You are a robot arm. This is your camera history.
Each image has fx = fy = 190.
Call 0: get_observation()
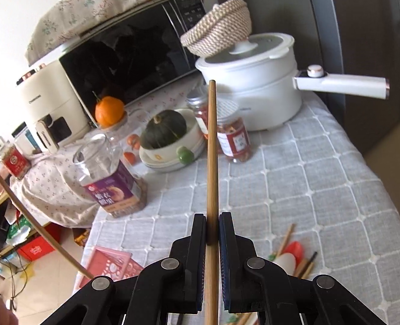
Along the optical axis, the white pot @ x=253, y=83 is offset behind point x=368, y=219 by 162 mm.
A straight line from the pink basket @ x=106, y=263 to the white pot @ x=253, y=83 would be 422 mm long.
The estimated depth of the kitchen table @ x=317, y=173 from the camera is 363 mm.
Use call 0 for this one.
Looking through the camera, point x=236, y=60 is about 409 mm away.
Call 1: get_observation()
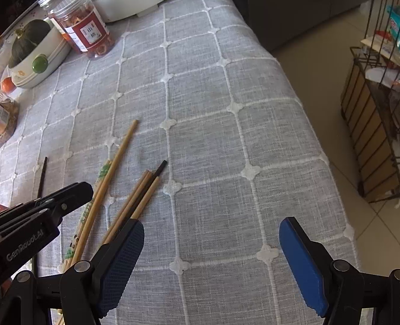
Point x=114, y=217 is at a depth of 207 mm.
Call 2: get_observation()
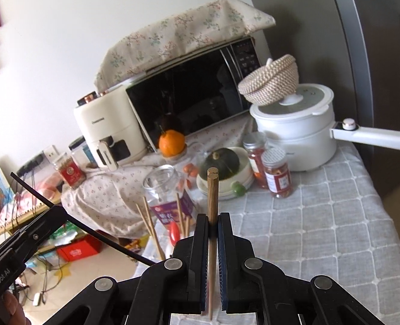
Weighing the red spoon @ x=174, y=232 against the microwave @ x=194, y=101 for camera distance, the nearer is the red spoon.
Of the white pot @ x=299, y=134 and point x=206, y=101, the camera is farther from point x=206, y=101.
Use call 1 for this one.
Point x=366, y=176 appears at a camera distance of 374 mm.
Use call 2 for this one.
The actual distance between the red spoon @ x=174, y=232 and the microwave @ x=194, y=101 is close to 494 mm.
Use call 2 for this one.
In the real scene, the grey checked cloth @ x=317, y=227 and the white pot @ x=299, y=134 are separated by 227 mm, point to point.
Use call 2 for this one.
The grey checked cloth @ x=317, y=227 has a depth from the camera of 418 mm.
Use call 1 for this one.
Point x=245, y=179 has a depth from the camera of 189 mm.
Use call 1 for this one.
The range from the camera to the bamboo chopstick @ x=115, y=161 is 229 mm.
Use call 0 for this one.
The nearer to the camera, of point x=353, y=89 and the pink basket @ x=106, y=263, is the pink basket @ x=106, y=263.
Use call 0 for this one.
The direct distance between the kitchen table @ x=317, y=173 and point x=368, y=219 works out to 131 mm.
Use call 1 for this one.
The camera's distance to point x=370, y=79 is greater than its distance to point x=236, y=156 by 98 mm.
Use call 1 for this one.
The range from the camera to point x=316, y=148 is 185 mm.
